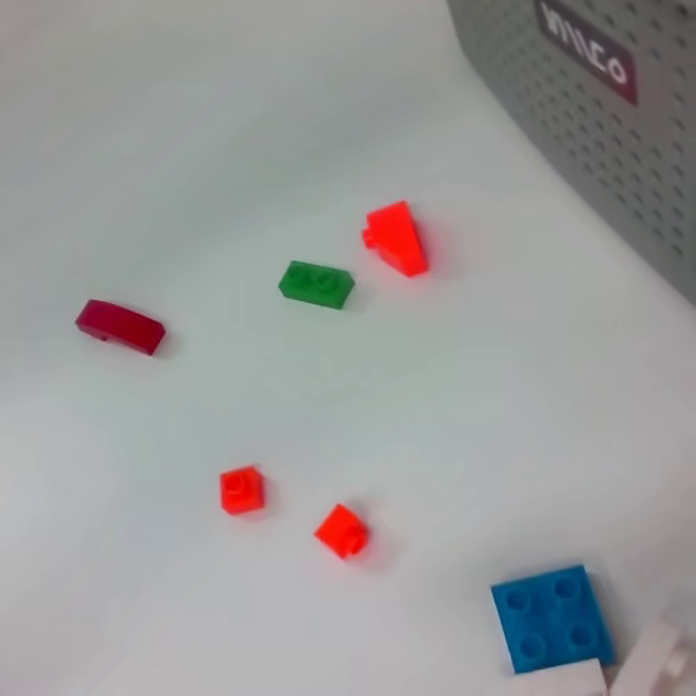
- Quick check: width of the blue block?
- 3.0 cm
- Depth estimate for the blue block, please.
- 28.9 cm
